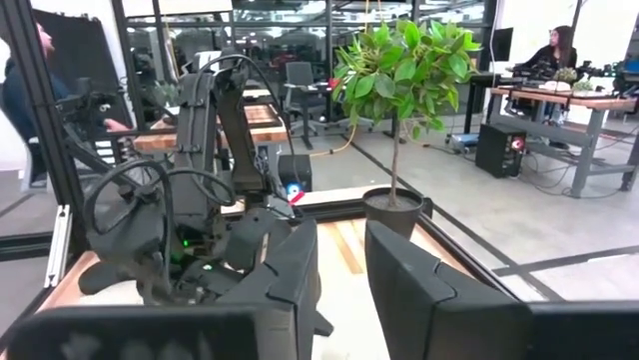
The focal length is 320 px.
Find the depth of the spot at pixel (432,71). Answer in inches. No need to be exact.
I'd say 19 in.
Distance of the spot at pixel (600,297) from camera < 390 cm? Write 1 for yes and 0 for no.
1
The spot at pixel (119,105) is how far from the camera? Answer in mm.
1887 mm or so.
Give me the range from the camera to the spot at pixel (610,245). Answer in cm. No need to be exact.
I'd estimate 212 cm.
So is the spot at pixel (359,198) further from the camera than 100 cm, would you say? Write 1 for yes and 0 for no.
0
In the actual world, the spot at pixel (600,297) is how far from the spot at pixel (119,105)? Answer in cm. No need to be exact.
It's about 285 cm.
